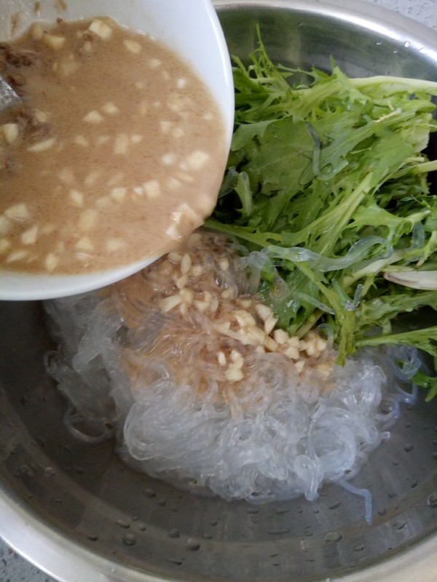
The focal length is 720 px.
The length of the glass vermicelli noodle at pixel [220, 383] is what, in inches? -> about 6in
